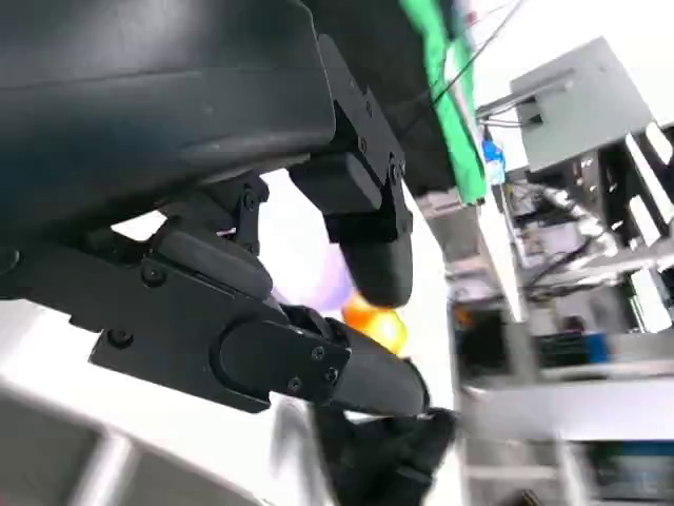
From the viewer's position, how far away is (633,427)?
243.4cm

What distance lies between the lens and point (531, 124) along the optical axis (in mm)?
1369

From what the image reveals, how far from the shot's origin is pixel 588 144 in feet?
3.942

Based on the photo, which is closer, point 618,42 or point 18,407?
point 18,407

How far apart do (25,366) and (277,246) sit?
20.3 cm

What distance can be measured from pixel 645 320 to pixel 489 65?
3.364 m

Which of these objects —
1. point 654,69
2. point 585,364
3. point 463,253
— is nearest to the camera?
point 463,253

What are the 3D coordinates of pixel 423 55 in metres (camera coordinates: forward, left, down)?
(0.800, -0.158, -0.388)

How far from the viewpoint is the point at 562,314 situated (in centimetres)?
422.0

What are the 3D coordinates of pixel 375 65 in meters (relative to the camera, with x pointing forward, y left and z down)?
(0.820, -0.065, -0.376)

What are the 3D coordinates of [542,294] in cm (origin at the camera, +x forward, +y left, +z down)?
(235.8, -114.3, 22.9)

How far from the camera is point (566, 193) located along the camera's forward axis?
195.3 cm

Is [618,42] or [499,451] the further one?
[499,451]

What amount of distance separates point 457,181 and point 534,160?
464mm

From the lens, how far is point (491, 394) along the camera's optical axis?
9.067 ft

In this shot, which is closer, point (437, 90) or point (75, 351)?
point (75, 351)

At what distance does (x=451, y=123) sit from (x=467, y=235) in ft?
1.641

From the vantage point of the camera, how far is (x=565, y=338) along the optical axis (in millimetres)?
4017

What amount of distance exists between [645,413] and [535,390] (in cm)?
59.8

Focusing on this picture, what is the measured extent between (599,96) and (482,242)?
606mm

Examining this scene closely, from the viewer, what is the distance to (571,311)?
165.31 inches

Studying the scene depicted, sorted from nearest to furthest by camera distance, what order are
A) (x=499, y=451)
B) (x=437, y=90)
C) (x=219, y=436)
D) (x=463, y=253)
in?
(x=219, y=436)
(x=437, y=90)
(x=463, y=253)
(x=499, y=451)

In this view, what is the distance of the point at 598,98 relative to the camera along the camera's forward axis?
1262mm
